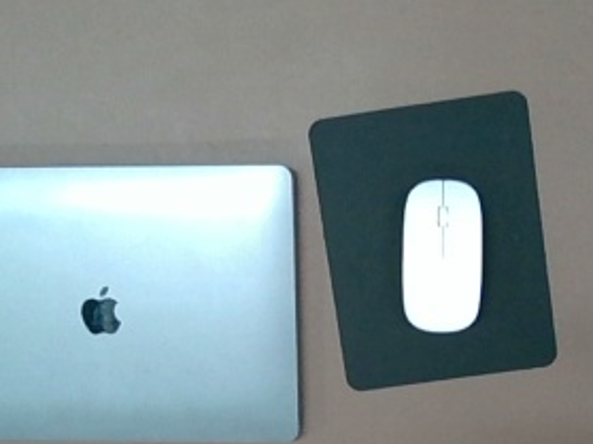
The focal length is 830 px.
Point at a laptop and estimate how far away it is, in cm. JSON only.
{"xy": [94, 302], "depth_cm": 63.2}
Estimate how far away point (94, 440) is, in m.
0.65
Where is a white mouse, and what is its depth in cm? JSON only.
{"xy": [443, 217], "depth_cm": 60.2}
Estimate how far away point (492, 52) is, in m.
0.60
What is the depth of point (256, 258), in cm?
62.3
